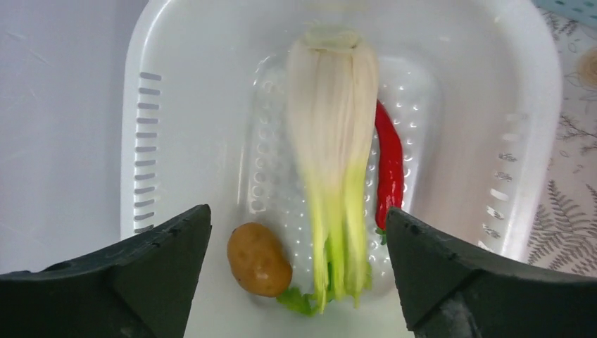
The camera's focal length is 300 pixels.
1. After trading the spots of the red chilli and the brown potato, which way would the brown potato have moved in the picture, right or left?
right
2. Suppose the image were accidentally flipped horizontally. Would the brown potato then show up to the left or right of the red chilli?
right
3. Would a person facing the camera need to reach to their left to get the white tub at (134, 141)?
no
